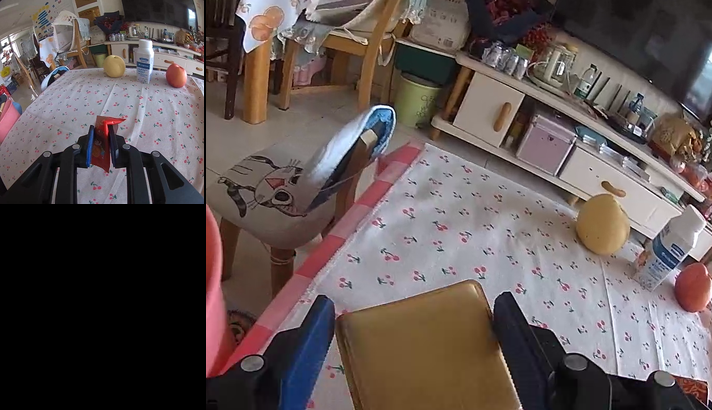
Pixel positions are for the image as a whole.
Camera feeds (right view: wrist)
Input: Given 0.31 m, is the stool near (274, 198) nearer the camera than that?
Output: no
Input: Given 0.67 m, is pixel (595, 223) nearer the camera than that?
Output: yes
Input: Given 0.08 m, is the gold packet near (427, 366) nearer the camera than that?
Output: no
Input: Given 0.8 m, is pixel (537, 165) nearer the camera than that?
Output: no
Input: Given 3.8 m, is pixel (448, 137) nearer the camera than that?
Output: yes
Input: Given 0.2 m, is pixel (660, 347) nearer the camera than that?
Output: no
